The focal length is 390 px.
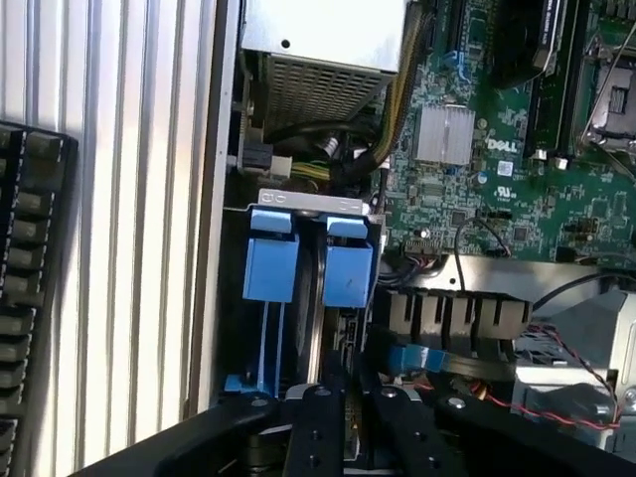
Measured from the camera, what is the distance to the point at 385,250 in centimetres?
32.3

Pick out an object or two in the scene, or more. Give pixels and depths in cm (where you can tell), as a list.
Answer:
- disk (343, 348)
- keyboard (30, 299): 28.1 cm
- bright blue rail (263, 339): 19.5 cm

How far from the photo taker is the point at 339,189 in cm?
26.7

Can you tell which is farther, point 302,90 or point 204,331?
point 302,90

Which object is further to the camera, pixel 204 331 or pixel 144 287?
pixel 144 287

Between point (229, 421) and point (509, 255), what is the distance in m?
0.29

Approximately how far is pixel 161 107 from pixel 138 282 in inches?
5.53

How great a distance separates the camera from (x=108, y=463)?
0.245ft

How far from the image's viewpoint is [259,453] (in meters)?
0.09

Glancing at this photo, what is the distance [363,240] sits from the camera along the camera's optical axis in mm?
179

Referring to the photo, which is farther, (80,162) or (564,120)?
(564,120)

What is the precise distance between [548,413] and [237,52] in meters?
0.22

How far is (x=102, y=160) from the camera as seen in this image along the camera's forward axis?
0.986ft

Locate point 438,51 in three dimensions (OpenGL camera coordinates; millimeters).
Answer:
(95, 151, -305)

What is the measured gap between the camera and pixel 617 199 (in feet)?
1.13

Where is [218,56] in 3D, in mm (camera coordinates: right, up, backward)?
(-36, 68, -142)

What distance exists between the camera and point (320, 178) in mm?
232

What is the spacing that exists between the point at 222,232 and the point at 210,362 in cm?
5.1
